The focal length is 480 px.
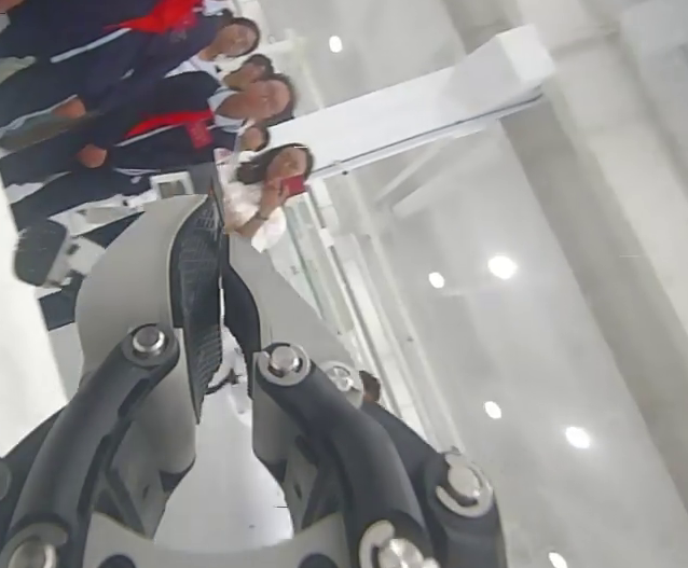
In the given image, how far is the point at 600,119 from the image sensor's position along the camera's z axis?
8.781ft

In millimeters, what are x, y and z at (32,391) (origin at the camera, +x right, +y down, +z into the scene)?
(-371, 133, 523)

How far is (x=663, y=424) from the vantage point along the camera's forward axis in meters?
3.268

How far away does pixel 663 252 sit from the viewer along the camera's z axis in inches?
108.06

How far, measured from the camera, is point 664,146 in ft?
8.967

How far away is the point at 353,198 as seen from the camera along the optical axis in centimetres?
411.0

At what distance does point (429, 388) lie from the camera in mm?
4333

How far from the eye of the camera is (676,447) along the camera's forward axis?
10.757ft

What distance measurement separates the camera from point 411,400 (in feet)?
14.009

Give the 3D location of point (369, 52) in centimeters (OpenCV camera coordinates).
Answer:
(16.9, -172.2, 350.3)

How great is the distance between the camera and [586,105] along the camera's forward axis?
2658 millimetres
